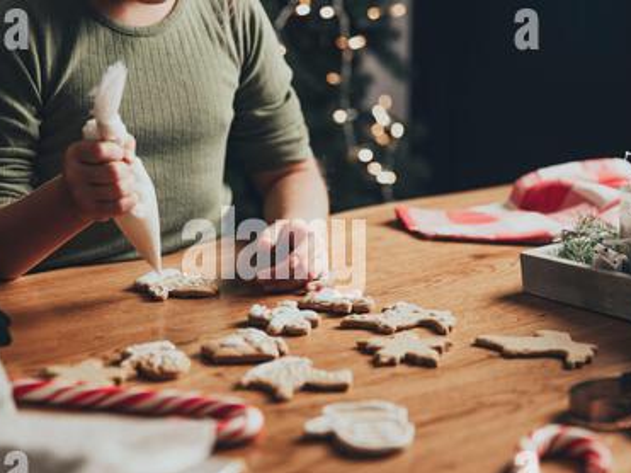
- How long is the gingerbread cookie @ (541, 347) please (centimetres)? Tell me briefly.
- In the real world, the longest dimension of the gingerbread cookie @ (541, 347) is about 7.5 cm.
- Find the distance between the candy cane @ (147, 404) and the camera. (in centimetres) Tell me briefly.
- The range from the camera to the candy cane @ (147, 404) is 87.7 cm.
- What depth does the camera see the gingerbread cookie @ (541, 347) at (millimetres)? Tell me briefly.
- In this image, the depth of the gingerbread cookie @ (541, 347) is roughly 981 mm.
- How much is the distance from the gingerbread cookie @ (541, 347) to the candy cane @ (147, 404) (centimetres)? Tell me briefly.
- A string stretched from the gingerbread cookie @ (541, 347) to the candy cane @ (147, 404) would measure 26.6 cm.
